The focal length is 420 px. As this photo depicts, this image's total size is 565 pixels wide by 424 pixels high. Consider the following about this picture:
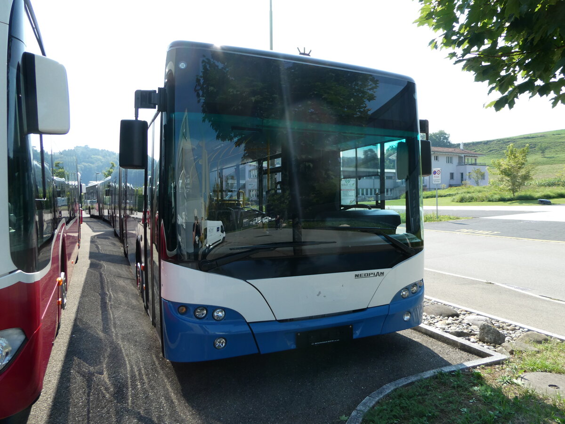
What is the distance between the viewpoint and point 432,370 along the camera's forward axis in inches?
156

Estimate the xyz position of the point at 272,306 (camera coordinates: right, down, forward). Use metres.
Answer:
(-0.09, 0.84, 3.71)

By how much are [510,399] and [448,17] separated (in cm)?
318

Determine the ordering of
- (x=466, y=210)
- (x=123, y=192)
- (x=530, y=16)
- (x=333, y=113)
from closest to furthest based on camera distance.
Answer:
(x=530, y=16)
(x=333, y=113)
(x=123, y=192)
(x=466, y=210)

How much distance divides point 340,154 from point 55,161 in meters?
3.99

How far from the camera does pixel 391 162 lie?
4.50m

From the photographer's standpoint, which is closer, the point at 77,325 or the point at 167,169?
the point at 167,169

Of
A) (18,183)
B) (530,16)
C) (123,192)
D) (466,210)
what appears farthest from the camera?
(466,210)

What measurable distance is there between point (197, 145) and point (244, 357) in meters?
2.39

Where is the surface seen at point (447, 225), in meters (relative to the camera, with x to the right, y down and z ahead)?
(9.01, 0.73, 22.81)

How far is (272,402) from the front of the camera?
11.9 feet

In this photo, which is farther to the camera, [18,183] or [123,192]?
[123,192]

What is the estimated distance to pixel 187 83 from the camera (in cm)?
357

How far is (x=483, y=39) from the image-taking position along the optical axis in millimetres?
3410

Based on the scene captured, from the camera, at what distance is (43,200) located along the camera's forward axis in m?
3.49

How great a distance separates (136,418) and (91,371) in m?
1.25

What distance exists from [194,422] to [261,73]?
301cm

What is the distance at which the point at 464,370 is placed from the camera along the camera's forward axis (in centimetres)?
400

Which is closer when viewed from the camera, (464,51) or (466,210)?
(464,51)

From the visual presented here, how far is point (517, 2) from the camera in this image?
2.93m

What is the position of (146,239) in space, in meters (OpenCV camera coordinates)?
(-1.72, 0.34, 5.27)

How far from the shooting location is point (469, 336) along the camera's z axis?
518 centimetres

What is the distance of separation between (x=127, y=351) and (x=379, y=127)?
380 cm
